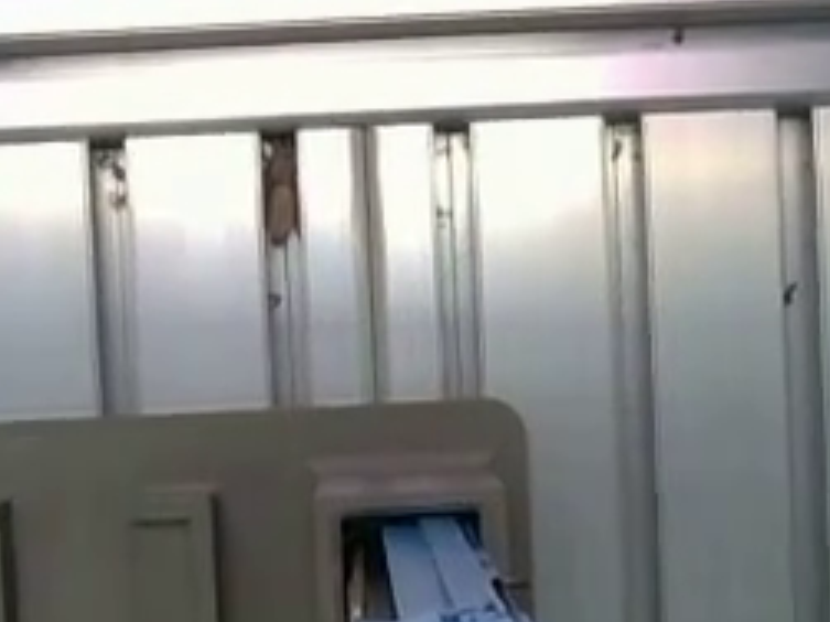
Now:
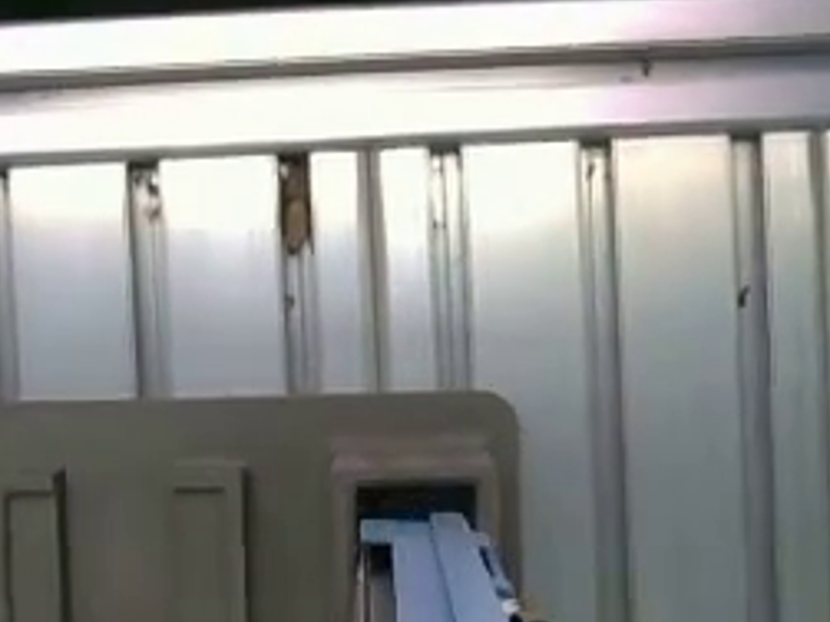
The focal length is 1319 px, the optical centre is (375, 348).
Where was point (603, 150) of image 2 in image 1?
[631, 127]
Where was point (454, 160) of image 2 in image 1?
[462, 139]
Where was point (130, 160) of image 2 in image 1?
[92, 139]
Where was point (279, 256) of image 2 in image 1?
[262, 249]
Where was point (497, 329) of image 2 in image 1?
[510, 332]
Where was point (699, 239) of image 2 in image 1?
[740, 228]
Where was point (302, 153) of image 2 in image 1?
[289, 131]
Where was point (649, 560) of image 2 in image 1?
[685, 597]
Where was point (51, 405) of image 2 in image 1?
out of view
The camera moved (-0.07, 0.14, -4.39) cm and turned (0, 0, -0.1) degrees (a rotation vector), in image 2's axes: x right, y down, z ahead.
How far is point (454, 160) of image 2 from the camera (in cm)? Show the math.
Same point in image 1: (462, 139)
Lens distortion: small
With the camera's turn undone = (462, 139) rotated by (0, 0, 0.1) degrees = (462, 139)
Shift in y = 139 - 160 = -21 px
Pixels from centre = 139 - 348 = -209 px
Depth = (focal length * move down - pixels from centre * move ahead) / shift = (1319 * 0.14 - (-209) * (-4.39)) / (-21) = (184.66 - 917.51) / (-21) = -732.85 / (-21) = 34.9 cm
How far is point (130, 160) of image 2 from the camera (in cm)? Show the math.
Same point in image 1: (92, 139)
Lens distortion: small
With the camera's turn undone = (92, 139) rotated by (0, 0, 0.1) degrees = (92, 139)
Shift in x = 92 - 130 = -38 px
Pixels from centre = 92 - 375 = -283 px
Depth = (focal length * move right - pixels from centre * move ahead) / shift = (1319 * (-0.07) - (-283) * (-4.39)) / (-38) = (-92.33 - 1242.37) / (-38) = -1334.7 / (-38) = 35.1 cm
